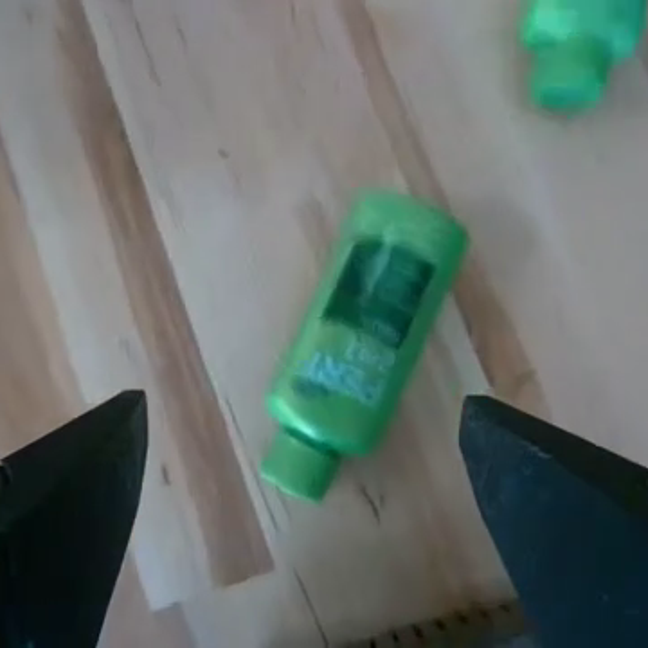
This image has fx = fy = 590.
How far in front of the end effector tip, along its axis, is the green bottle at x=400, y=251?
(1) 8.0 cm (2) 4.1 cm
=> 1
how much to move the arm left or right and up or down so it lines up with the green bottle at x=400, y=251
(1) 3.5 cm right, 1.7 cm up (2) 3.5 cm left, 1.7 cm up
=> 1
